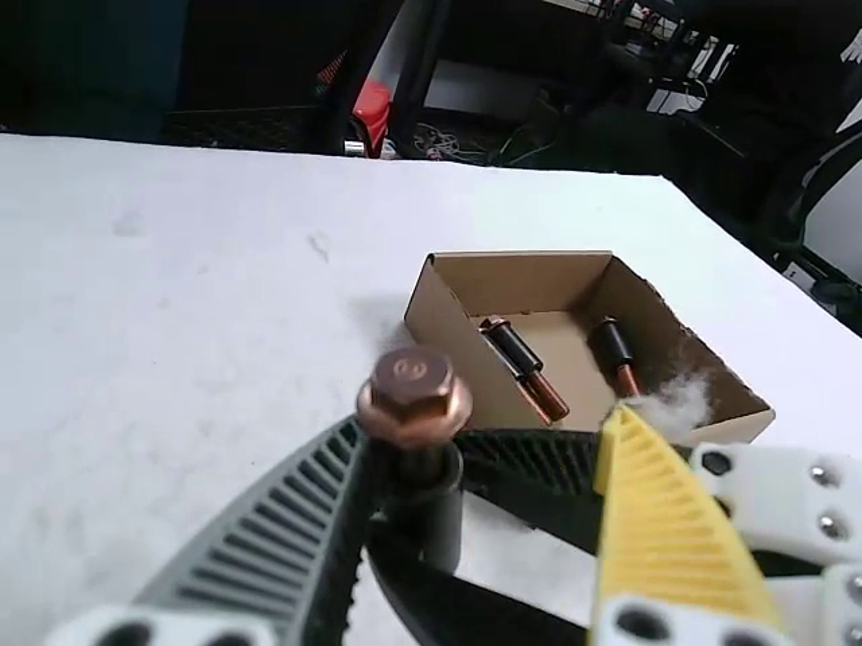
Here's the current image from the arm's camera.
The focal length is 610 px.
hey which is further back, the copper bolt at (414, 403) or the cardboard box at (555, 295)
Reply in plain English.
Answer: The cardboard box is further away.
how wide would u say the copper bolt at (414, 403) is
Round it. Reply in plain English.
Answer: Just about 2 cm.
